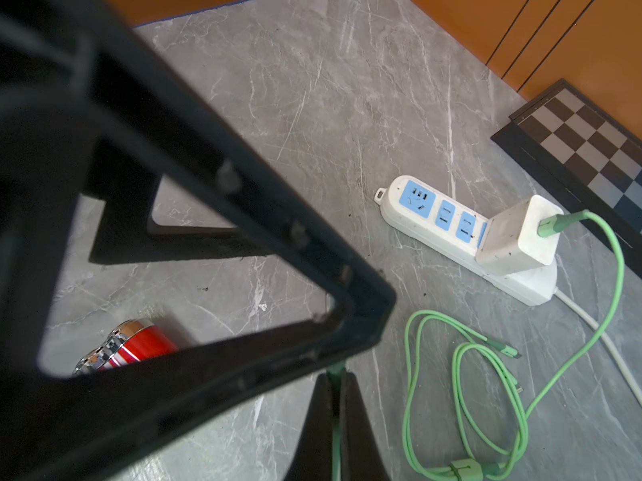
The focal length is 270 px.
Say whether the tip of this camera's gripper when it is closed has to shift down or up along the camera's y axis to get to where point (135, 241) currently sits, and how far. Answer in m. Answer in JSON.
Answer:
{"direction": "up", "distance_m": 0.048}

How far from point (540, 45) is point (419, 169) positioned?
29.8 cm

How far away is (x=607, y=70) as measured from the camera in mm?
348

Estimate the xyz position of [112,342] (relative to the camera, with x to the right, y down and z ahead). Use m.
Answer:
(-0.143, 0.066, 0.198)

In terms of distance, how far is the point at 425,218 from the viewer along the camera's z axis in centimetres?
27.0

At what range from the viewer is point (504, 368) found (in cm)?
24.3

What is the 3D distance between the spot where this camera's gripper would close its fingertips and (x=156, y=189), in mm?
94

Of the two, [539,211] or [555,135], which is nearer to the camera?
[539,211]

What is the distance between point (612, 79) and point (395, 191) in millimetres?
373

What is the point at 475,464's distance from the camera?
0.704ft

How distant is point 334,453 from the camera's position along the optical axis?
71 millimetres

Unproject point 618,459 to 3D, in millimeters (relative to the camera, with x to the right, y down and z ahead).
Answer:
(266, 182, 228)

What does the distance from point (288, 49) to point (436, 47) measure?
9.92 inches

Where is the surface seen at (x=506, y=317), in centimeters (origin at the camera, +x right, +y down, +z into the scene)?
(19.2, 7.4, 26.9)

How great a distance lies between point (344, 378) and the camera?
0.293 ft

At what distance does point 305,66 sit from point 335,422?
0.413 meters

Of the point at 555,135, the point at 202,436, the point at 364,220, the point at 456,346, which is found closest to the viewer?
the point at 202,436

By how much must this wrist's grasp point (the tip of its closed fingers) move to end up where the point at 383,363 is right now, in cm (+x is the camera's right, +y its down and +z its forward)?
(5.0, 5.4, 14.5)

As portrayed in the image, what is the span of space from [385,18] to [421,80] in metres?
0.147

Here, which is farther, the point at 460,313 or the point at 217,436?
the point at 460,313

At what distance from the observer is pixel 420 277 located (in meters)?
0.276

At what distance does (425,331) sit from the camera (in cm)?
25.5

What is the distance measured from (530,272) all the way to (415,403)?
166 millimetres

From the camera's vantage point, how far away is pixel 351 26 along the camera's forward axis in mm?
434

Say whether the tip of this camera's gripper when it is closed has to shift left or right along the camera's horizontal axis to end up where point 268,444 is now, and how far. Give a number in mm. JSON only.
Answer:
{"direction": "left", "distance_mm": 46}

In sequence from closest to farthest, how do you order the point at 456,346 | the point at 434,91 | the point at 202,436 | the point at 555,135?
the point at 202,436
the point at 456,346
the point at 555,135
the point at 434,91

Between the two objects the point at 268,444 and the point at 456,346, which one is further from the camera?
the point at 456,346
